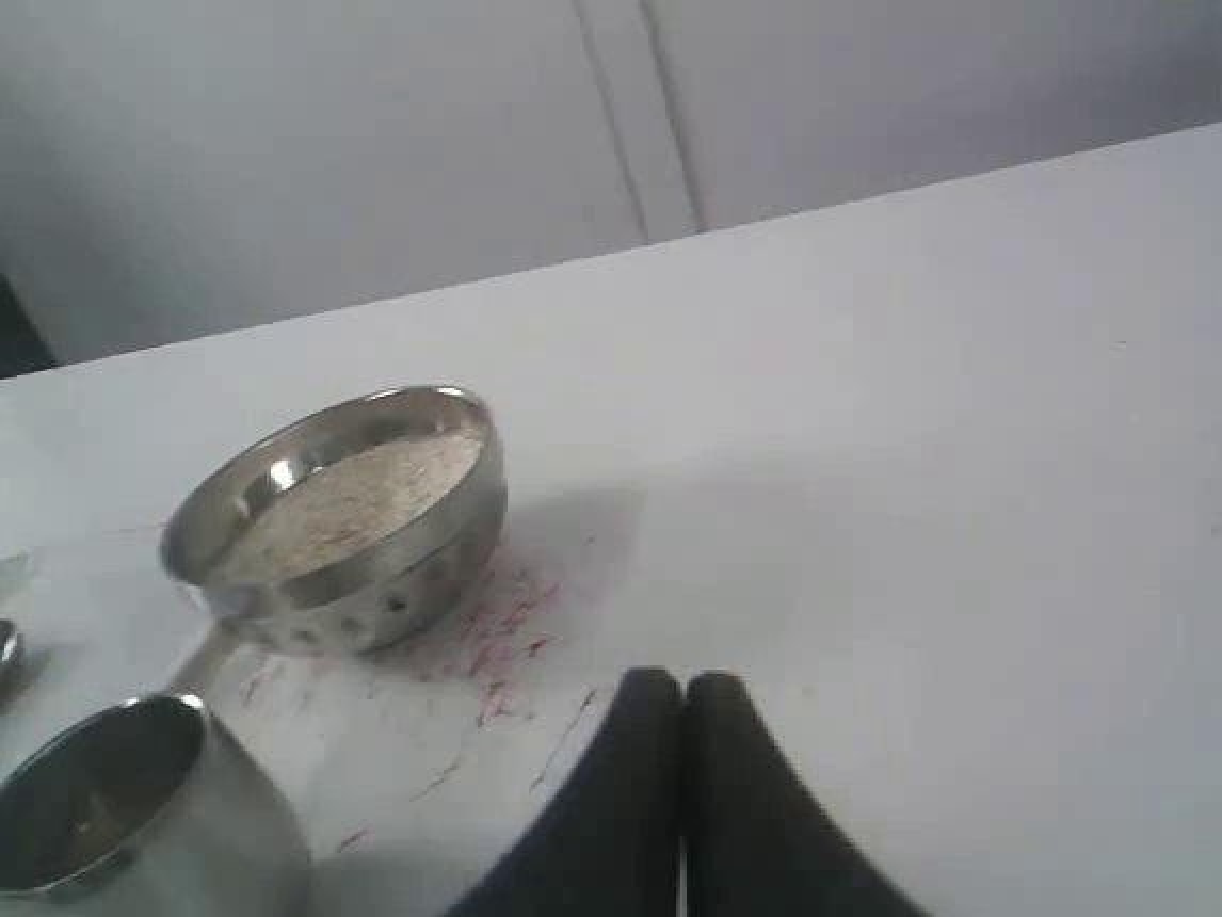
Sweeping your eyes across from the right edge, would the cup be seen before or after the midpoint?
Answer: After
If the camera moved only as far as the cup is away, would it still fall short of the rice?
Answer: Yes
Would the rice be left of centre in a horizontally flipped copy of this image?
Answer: No
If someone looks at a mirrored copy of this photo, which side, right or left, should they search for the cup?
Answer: Right
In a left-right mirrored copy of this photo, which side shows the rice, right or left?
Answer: Right
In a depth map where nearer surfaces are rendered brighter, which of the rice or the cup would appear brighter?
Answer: The cup
